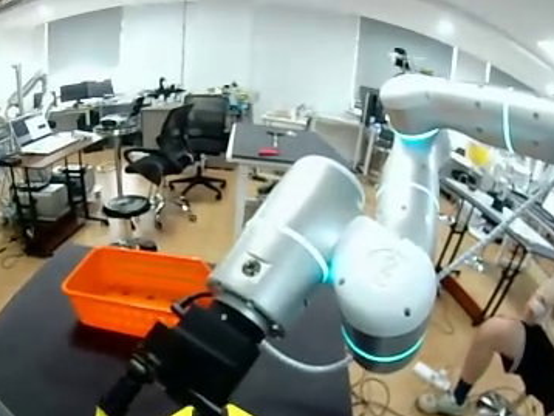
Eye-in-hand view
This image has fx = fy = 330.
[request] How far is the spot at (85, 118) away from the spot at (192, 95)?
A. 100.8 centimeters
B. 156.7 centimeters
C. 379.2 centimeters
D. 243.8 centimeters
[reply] D
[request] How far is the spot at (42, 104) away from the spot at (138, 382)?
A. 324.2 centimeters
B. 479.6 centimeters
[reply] A
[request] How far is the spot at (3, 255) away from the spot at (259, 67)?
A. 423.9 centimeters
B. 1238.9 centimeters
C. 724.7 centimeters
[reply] A
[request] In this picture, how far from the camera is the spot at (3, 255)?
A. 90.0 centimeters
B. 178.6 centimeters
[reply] B
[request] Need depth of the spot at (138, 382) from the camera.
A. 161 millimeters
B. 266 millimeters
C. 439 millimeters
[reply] B
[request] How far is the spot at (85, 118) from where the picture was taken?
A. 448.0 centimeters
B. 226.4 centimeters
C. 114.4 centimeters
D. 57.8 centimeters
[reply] A
